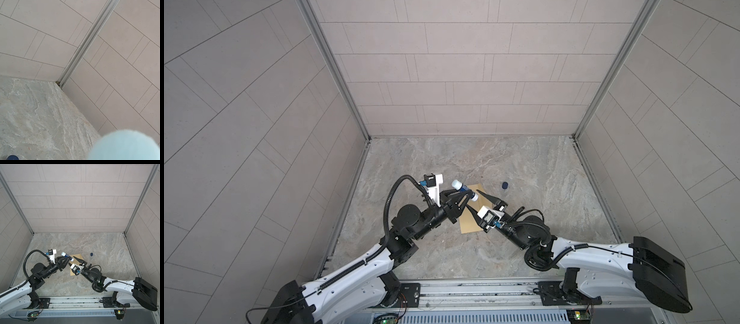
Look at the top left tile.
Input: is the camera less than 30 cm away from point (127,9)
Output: No
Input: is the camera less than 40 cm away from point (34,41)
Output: No
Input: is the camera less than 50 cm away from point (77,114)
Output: No
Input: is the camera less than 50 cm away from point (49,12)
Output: No
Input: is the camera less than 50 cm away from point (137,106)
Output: No
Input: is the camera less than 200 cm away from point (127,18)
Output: Yes
